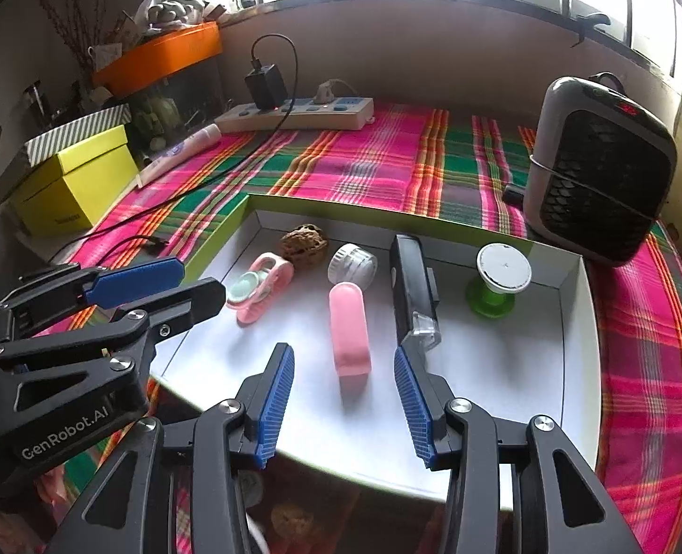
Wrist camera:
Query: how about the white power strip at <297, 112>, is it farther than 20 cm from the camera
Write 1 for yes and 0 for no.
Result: 1
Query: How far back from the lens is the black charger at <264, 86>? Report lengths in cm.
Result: I'd say 34.1 cm.
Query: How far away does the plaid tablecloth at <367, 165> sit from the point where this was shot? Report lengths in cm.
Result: 27.3 cm.
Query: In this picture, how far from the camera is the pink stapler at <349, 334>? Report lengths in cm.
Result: Somewhere near 13.7 cm.
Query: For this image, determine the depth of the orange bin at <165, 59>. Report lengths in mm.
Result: 307 mm from the camera.
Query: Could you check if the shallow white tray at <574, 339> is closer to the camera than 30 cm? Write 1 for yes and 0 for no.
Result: 1
